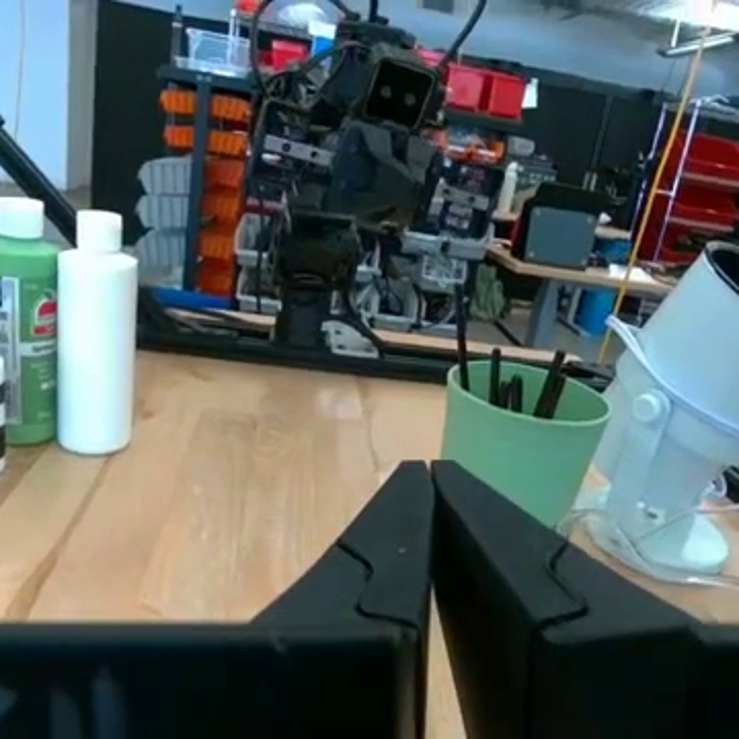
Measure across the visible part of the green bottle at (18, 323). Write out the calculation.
Physical size ≈ 16.1 cm
Edge pixels: (18, 198), (18, 444)
Apparent size = 444 - 198 = 246 px
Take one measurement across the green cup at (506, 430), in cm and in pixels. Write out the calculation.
Physical size ≈ 7.5 cm
Edge pixels: (448, 406), (588, 464)
Apparent size = √((588 - 448)² + (464 - 406)²) = 152 px
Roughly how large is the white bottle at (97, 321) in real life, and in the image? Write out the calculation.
Physical size ≈ 16.1 cm
Edge pixels: (97, 212), (97, 452)
Apparent size = 452 - 212 = 240 px
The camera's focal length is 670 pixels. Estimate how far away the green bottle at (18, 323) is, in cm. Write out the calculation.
Distance from the camera = focal length × physical size / apparent size = 670 × 16.1 / 246 = 43.8 cm
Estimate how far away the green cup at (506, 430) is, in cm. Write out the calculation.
Distance from the camera = focal length × physical size / apparent size = 670 × 7.5 / 152 = 33.1 cm
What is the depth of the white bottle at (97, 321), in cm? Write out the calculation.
Distance from the camera = focal length × physical size / apparent size = 670 × 16.1 / 240 = 44.9 cm
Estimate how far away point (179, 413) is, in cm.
54.3
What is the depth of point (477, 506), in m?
0.086
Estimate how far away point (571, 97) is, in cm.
457.8
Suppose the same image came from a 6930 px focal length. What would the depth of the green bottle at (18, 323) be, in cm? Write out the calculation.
Distance from the camera = focal length × physical size / apparent size = 6930 × 16.1 / 246 = 453.5 cm
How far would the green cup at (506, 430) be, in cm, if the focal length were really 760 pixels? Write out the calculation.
Distance from the camera = focal length × physical size / apparent size = 760 × 7.5 / 152 = 37.5 cm
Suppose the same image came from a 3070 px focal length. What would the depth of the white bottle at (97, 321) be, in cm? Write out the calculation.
Distance from the camera = focal length × physical size / apparent size = 3070 × 16.1 / 240 = 205.9 cm
